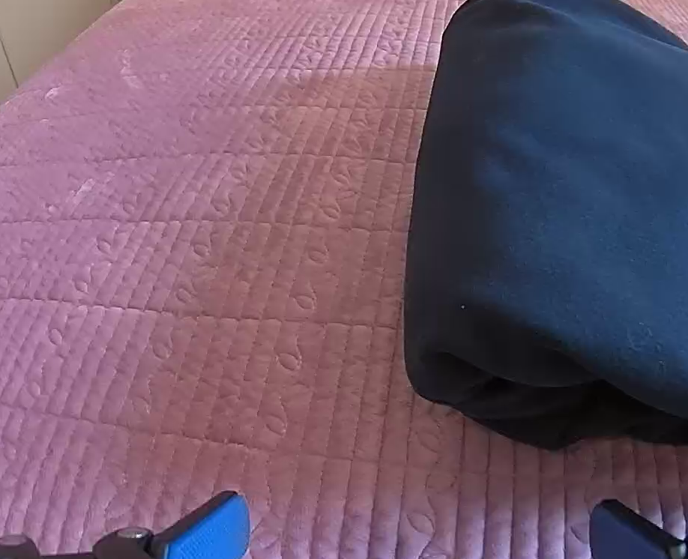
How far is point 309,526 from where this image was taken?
0.604ft

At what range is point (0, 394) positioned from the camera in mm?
228

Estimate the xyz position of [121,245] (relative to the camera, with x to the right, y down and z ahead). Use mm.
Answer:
(-122, -21, 287)

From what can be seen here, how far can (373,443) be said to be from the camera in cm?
20.5

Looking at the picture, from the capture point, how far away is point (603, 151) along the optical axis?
19.5cm

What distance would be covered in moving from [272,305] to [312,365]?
3.8 centimetres

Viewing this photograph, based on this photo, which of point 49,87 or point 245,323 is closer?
point 245,323

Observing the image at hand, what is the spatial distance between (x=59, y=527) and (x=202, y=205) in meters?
0.18

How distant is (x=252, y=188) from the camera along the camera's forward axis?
31.0cm

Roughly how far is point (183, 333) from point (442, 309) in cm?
13.1

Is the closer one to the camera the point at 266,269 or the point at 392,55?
the point at 266,269

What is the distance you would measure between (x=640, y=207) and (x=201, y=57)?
15.01 inches

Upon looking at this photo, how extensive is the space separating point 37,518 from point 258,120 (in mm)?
274

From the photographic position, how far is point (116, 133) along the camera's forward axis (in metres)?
0.36

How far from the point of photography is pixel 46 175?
0.34 meters

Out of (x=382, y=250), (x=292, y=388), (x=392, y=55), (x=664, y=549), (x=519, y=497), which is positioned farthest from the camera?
(x=392, y=55)

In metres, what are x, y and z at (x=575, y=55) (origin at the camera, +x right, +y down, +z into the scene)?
(0.102, -0.108, 0.227)

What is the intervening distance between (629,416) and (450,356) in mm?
77

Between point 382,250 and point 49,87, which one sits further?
point 49,87

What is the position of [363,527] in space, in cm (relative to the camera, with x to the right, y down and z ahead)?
(0.6, 8.7, 18.2)

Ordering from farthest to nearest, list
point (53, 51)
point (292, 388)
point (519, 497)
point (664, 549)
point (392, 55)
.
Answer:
point (53, 51)
point (392, 55)
point (292, 388)
point (519, 497)
point (664, 549)

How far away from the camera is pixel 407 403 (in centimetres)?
21.5

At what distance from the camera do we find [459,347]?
165 millimetres
